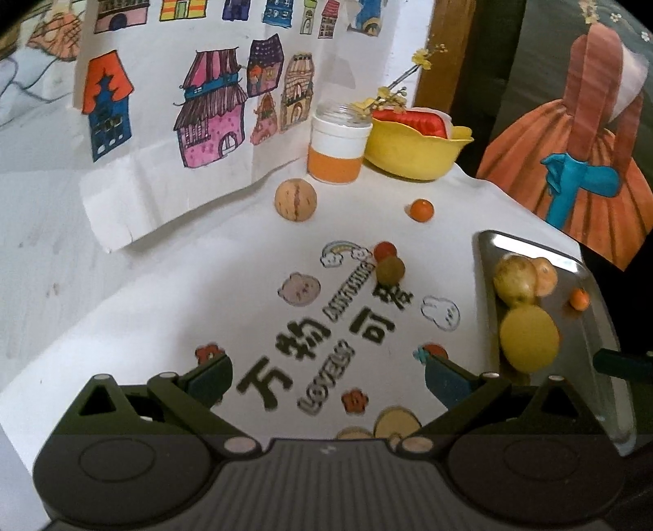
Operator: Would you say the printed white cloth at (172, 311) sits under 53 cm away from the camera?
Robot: Yes.
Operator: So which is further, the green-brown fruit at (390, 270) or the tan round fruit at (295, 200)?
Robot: tan round fruit
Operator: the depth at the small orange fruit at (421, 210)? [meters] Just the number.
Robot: 0.370
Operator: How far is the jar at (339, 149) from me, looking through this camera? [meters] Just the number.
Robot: 0.378
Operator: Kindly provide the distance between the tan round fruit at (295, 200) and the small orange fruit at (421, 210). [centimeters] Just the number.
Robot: 16.4
